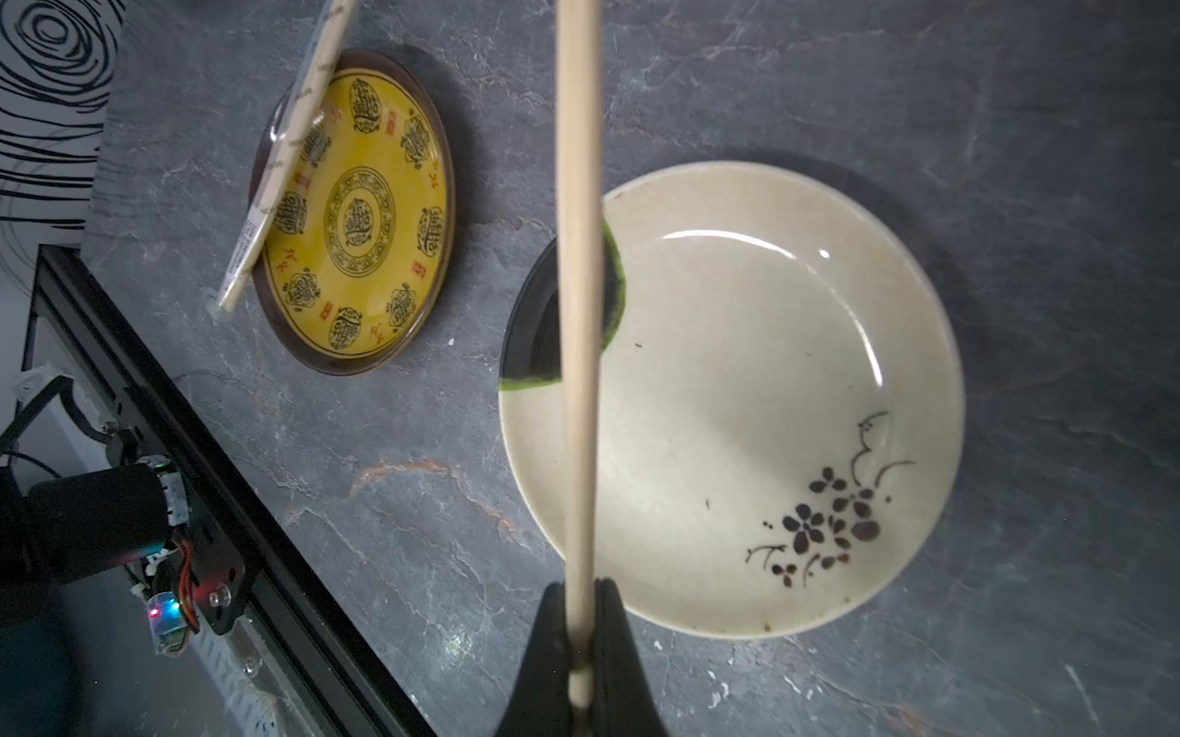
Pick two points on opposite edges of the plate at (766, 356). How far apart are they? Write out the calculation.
Actual size ≈ 13.7 cm
Edges: (776, 634), (787, 171)
Size in pixels = √((787 - 776)² + (634 - 171)²) = 463 px
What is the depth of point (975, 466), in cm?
12.6
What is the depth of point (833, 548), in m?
0.133
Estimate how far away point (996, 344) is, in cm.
12.3
